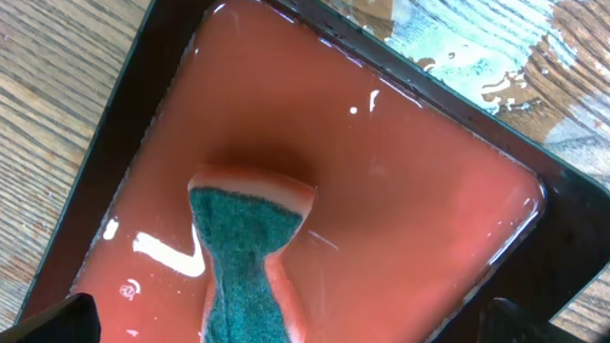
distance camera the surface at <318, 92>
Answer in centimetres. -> I'd say 17.1 centimetres.
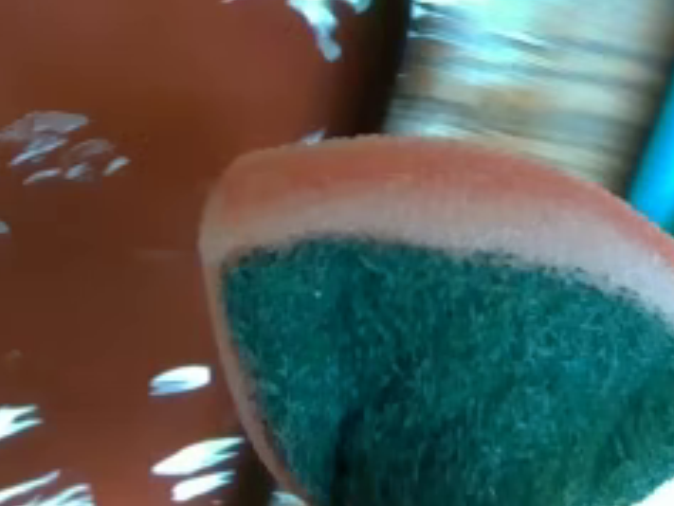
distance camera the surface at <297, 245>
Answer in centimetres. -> I'd say 8.0 centimetres.
